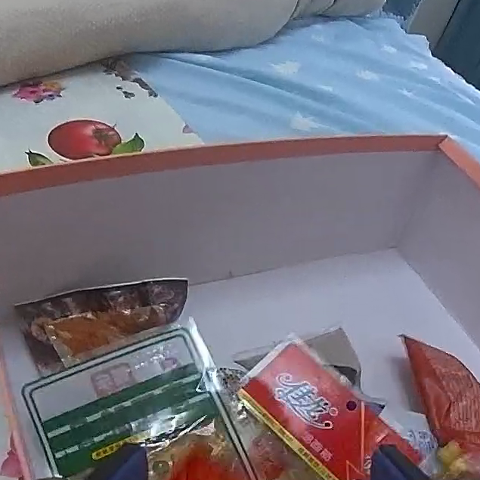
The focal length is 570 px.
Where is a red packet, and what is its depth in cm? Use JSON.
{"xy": [292, 390], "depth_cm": 31.4}
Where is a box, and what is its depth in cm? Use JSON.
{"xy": [381, 236], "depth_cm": 46.0}
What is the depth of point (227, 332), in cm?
37.9
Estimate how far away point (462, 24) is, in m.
2.14
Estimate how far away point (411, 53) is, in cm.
86.3
